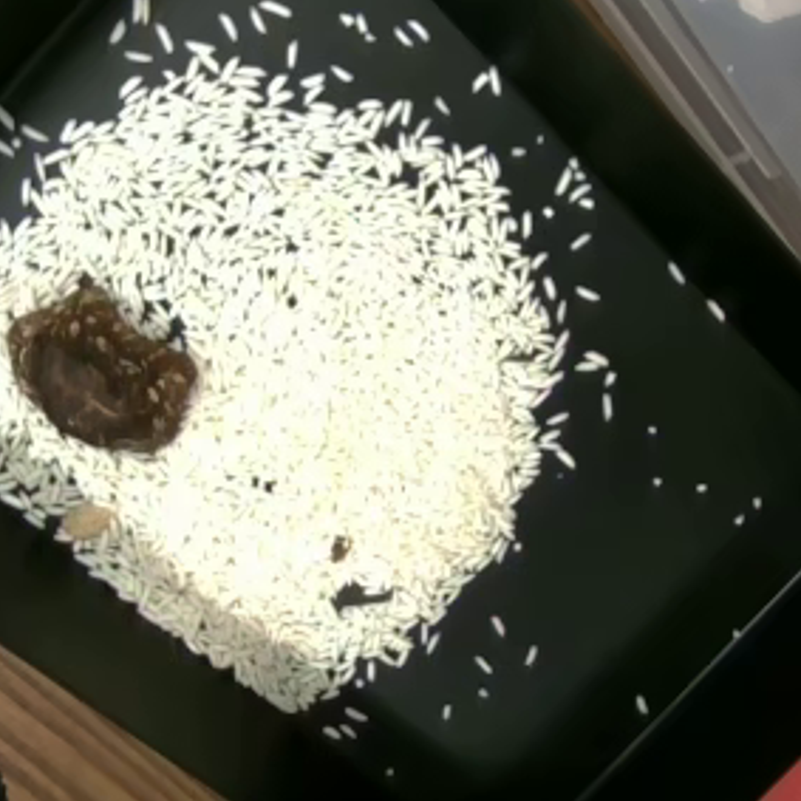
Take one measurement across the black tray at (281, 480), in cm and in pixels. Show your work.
True size ≈ 18.9 cm
Edge pixels: (94, 703), (627, 72)
Apparent size = sqrt((627 - 94)^2 + (703 - 72)^2) = 826 px
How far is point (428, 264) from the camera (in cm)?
23.7
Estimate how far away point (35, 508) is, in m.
0.235
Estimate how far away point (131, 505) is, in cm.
23.8
